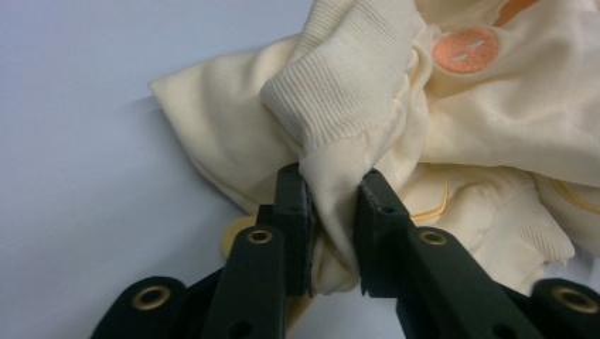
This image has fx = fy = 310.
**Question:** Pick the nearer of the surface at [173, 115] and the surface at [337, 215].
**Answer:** the surface at [337, 215]

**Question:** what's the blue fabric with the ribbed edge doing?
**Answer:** it's cream, not blue, and it's bunched up

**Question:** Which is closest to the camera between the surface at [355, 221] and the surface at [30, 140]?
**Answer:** the surface at [355, 221]

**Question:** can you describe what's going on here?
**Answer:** a black gripper with brass-coloured rings at its joints is pinching a bunched-up cream garment with ribbed edging. the fabric has an orange patch with pale stitch-like marks and some yellow-orange line details, and it's lying on a plain pale surface.

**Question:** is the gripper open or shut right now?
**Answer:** closed on some fabric

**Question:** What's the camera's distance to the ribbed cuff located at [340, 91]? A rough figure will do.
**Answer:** 4 inches

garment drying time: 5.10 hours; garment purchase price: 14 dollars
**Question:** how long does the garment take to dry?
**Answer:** it takes 5.10 hours to dry.

